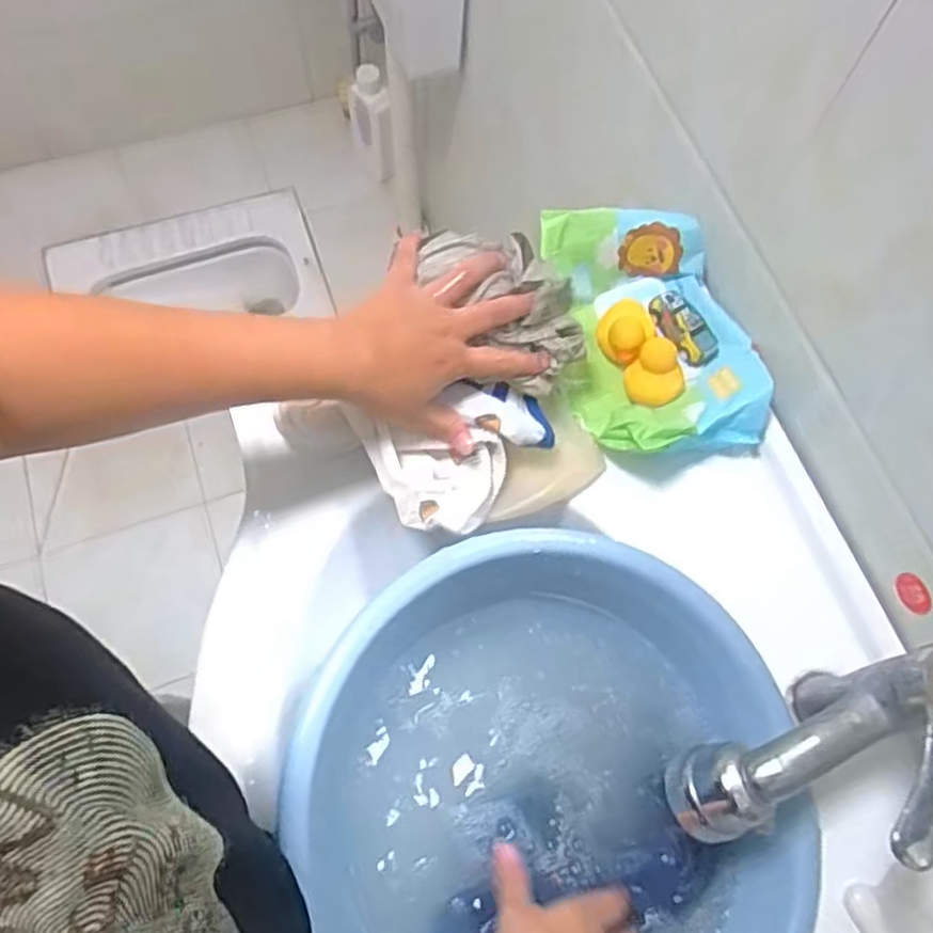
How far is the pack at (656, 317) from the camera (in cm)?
60.0
